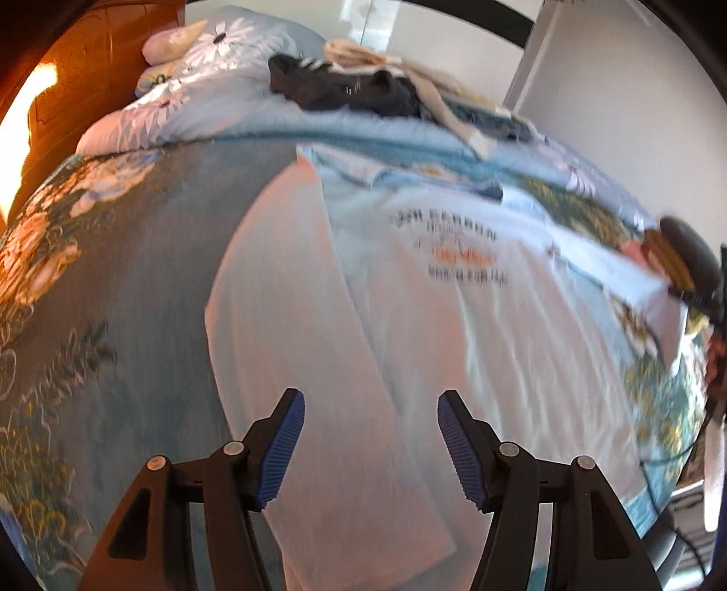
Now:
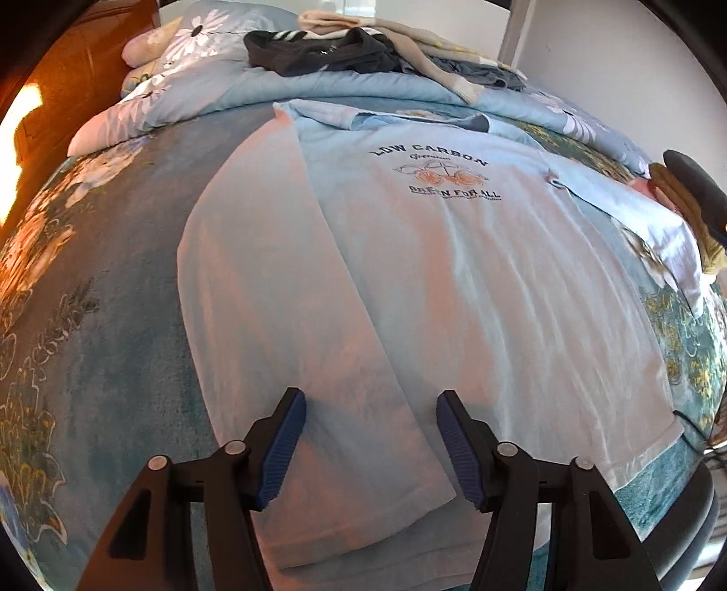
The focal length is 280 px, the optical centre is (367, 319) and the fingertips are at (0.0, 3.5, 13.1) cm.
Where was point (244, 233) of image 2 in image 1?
[273, 307]
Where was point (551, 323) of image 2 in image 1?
[540, 410]
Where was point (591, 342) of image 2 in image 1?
[572, 423]
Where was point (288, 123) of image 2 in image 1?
[312, 175]
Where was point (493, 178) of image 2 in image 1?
[501, 256]
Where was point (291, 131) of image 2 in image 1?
[317, 186]
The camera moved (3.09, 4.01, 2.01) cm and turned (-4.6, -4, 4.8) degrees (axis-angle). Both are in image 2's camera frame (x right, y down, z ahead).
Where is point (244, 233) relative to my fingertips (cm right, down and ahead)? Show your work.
Same point in image 1: (273, 307)
Lens distortion: too large to triangulate
Depth ≈ 16.0 cm
Right of the camera ≈ -7.8 cm
Down from the camera ≈ -5.5 cm
From the fingertips = (right, down, depth) − fingertips = (-7.8, -5.5, 16.0) − (0.0, 3.5, 13.1) = (-7.8, -9.0, 2.9) cm
Between the fingers? no
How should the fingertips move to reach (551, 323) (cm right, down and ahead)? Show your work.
Same point in image 1: (540, 410)
Lens distortion: too large to triangulate
Depth ≈ 14.9 cm
Right of the camera ≈ 11.6 cm
Down from the camera ≈ 0.2 cm
From the fingertips = (right, down, depth) − fingertips = (11.6, 0.2, 14.9) − (0.0, 3.5, 13.1) = (11.6, -3.3, 1.8) cm
Between the fingers? no
